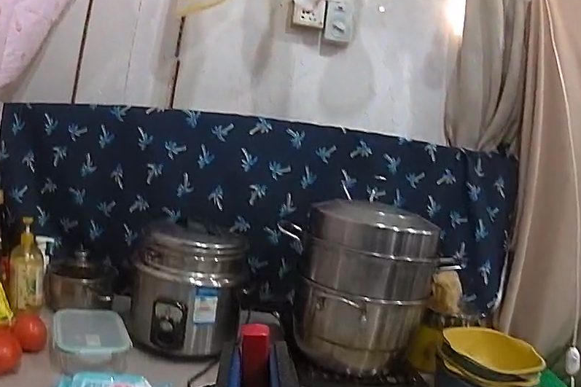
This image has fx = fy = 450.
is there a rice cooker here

Yes

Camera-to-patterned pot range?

I don't see any patterned pot in this image.

